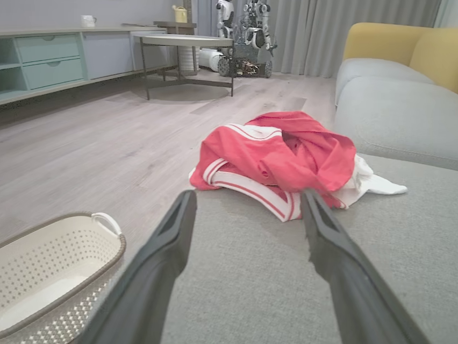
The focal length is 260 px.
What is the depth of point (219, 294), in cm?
24.3
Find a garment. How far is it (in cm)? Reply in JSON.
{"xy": [273, 156], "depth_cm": 31.7}
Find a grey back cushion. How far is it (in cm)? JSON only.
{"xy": [407, 120], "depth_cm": 75.0}
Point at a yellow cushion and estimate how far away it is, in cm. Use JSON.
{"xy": [448, 46], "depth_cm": 165.6}
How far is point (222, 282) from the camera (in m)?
0.252
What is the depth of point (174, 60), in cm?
283.8
